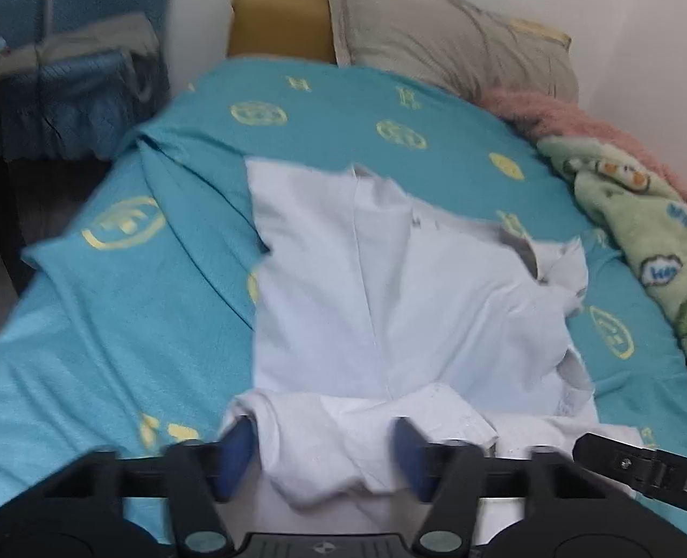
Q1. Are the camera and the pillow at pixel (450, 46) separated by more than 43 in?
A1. nope

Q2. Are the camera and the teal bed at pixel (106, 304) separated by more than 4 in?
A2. yep

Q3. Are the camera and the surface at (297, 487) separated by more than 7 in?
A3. nope

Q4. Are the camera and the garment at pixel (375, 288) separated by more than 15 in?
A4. nope

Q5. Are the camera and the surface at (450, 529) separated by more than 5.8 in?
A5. nope

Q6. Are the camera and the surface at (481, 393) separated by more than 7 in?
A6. yep

